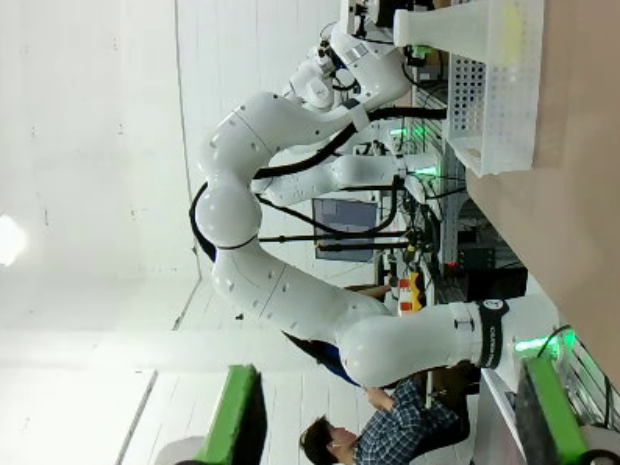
Input: Not the pixel distance, the real one: how far is point 205,358 from the flask at 448,24? Round it.
Output: 3.5 m
Input: If I drew a straight line from point 130,125 to point 133,278, how long would it be? Round it.
Output: 1.3 m
Input: What is the depth value of the flask at 448,24? Round it.
Output: 0.7 m
Input: Find the distance between point 600,286 and the camera. Round it.
Output: 0.5 m
Input: Order point 10,433 and point 133,278 by distance to the camera: which is closest?
Output: Point 10,433
Input: Out of point 392,244 and point 130,125, which is closer in?
Output: Point 392,244
